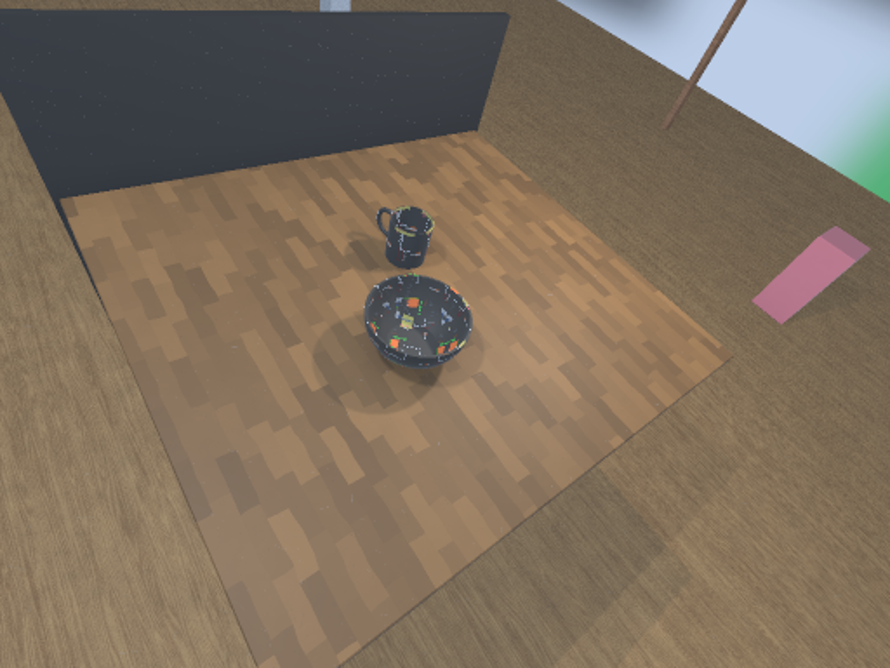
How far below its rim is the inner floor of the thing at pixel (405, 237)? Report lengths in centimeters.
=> 8.3 cm
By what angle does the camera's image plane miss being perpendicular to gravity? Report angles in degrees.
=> 41 degrees
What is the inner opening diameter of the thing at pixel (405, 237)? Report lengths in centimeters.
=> 8.1 cm
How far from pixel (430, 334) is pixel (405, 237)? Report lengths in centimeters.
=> 19.2 cm
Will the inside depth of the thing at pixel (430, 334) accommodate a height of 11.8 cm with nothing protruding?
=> nope
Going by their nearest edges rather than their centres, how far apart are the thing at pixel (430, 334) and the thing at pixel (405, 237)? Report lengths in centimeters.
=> 9.7 cm
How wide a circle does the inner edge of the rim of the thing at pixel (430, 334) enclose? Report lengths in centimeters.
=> 17.2 cm
